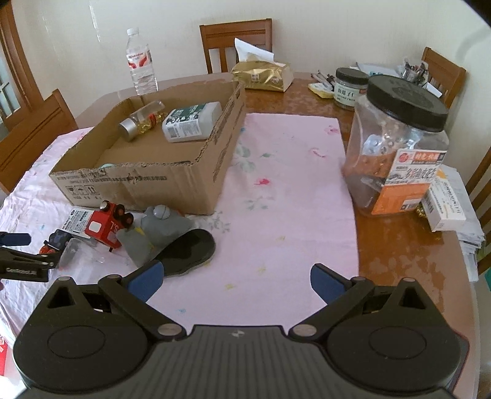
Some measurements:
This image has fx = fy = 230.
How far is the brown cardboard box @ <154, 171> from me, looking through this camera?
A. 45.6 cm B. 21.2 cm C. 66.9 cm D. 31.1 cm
B.
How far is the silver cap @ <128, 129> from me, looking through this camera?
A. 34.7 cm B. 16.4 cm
A.
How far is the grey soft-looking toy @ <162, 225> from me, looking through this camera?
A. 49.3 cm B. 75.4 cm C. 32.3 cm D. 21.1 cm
D.
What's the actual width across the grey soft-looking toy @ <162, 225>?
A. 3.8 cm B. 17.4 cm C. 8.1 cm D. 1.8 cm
A.
